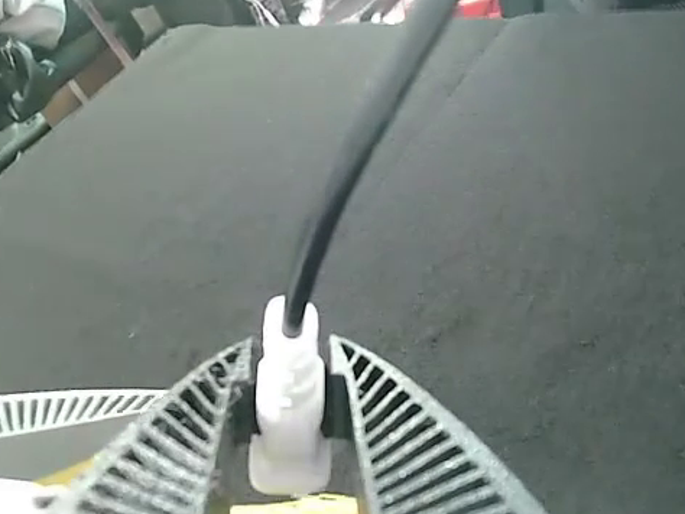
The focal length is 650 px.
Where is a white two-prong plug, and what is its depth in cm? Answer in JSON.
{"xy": [286, 422], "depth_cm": 12.0}
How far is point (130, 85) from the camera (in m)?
0.685
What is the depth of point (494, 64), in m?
0.435
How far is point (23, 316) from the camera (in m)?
0.446
